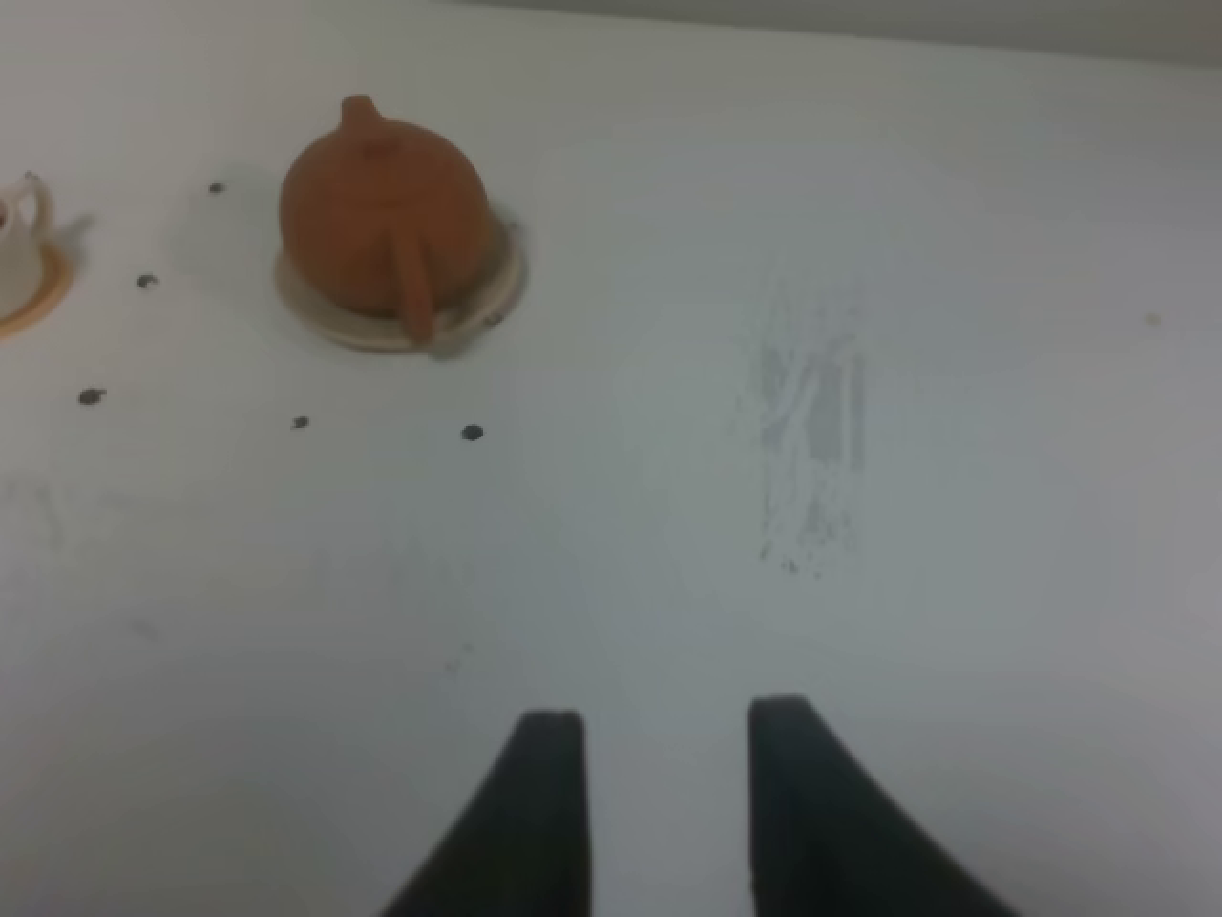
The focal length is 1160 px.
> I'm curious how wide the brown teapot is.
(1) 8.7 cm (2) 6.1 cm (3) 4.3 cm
(1)
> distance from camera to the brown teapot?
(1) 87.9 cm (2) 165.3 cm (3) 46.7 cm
(3)
